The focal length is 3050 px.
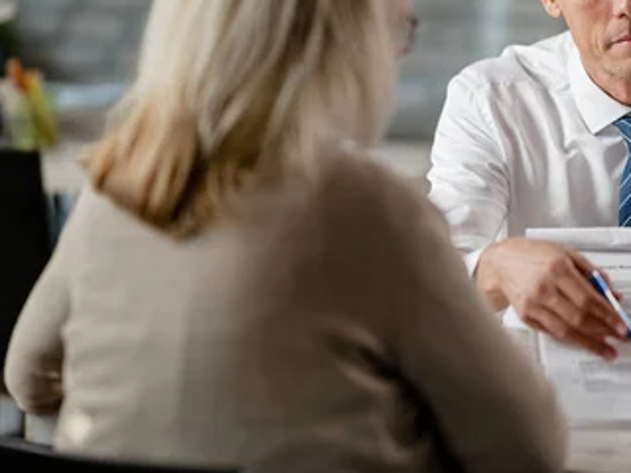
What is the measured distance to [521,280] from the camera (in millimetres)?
3348

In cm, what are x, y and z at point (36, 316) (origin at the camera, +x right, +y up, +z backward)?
(-27, -8, -292)

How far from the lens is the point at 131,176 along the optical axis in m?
2.61

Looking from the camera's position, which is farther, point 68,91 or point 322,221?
point 68,91

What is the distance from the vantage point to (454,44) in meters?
10.5

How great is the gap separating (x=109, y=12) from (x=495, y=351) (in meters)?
8.13

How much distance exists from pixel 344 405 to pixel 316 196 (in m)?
0.18

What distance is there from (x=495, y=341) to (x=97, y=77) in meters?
8.15

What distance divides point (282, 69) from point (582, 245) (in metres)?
1.00

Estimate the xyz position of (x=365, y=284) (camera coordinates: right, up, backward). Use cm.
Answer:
(4, -4, -252)

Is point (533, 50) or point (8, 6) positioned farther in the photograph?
point (8, 6)

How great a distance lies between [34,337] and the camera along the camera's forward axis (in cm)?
294

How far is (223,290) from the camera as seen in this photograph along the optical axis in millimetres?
2509

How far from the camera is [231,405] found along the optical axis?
8.24ft

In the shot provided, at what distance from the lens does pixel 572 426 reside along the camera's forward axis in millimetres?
2957

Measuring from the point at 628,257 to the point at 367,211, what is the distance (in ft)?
3.25

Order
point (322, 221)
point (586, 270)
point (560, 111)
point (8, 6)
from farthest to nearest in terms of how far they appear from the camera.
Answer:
point (8, 6)
point (560, 111)
point (586, 270)
point (322, 221)

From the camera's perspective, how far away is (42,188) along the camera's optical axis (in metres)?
5.59

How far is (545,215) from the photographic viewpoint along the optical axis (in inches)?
171

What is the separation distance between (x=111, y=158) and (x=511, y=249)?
2.91 feet

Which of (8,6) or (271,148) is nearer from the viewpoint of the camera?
(271,148)

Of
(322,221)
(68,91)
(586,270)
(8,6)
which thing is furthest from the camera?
(68,91)

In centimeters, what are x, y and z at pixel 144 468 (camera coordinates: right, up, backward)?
(-13, -17, -228)
